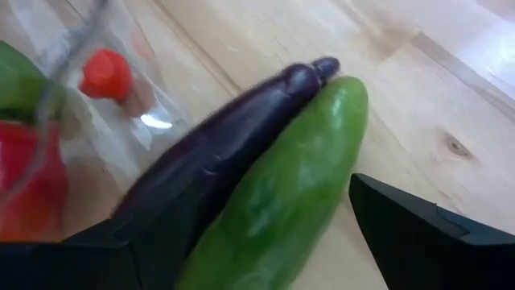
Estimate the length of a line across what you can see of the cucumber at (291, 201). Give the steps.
True size: about 4.5 cm
Opposite edges: (248, 171), (326, 225)
Size in the image = sqrt((326 - 248)^2 + (225 - 171)^2) = 95 px
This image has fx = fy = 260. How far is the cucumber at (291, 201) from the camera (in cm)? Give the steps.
Depth = focal length * true size / size in the image = 260 * 4.5 / 95 = 12.3 cm
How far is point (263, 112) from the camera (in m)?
0.138
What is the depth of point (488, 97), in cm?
15.7
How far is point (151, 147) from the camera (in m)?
0.170
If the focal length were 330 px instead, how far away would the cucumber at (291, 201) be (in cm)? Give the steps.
Depth = focal length * true size / size in the image = 330 * 4.5 / 95 = 15.6 cm
